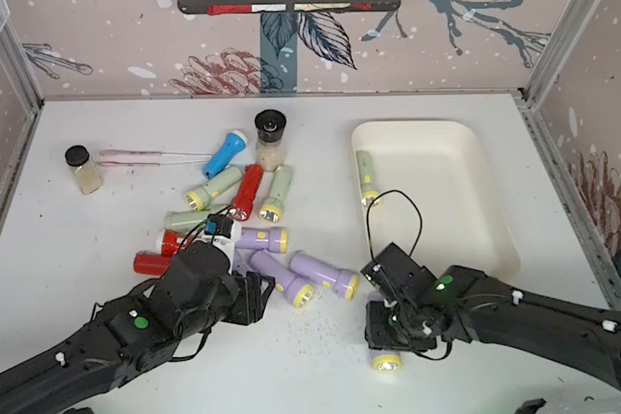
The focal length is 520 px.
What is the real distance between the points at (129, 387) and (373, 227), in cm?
56.7
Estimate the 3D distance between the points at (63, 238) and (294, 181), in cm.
46.4
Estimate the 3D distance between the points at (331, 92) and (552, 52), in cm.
49.4
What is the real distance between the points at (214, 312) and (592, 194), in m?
0.843
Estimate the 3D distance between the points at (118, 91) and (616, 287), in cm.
112.2
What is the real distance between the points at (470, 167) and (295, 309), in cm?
48.4
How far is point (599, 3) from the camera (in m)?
1.042
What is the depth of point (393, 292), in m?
0.686
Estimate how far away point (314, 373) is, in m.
0.841
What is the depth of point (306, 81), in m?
1.260
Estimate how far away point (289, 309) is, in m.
0.898
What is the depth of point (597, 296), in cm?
92.7
